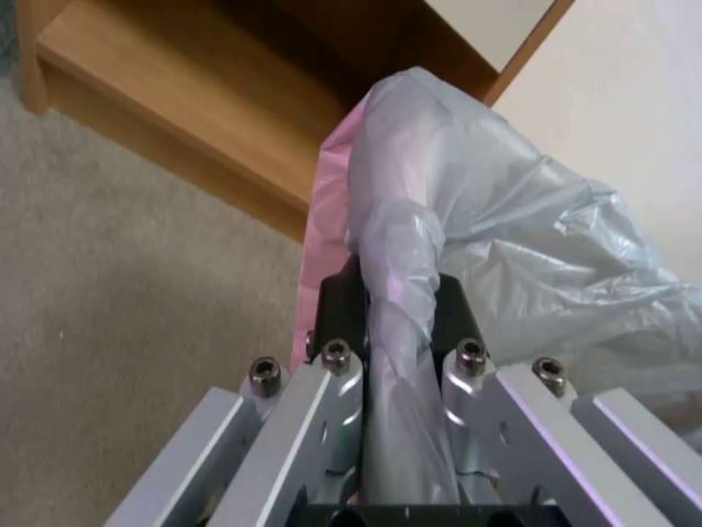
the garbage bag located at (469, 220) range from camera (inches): 5.1
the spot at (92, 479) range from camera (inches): 10.9
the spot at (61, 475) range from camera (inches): 10.6
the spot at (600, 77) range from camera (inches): 25.1
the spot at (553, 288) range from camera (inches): 6.0
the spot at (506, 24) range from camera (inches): 11.3
